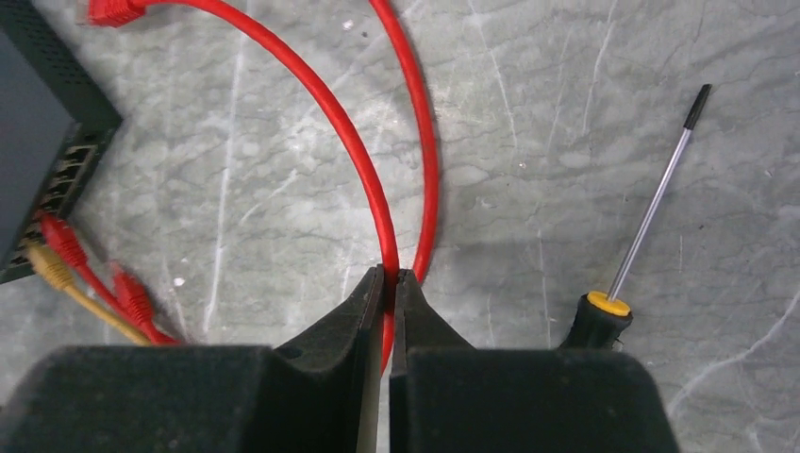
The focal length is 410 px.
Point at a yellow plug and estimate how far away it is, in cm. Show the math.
Position in the image: (51, 268)
Endpoints: (25, 244), (125, 336)
Apparent span = √((125 - 25)² + (336 - 244)²) = 136 px
Physical span ≈ 8.1 cm
Distance from the camera = focal length · physical span / apparent span = 410 · 8.1 / 136 = 24.4 cm
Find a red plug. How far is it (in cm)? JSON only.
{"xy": [131, 293], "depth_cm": 23.8}
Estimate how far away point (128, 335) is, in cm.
25.5
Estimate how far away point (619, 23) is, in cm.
13.0
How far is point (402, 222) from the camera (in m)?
0.174
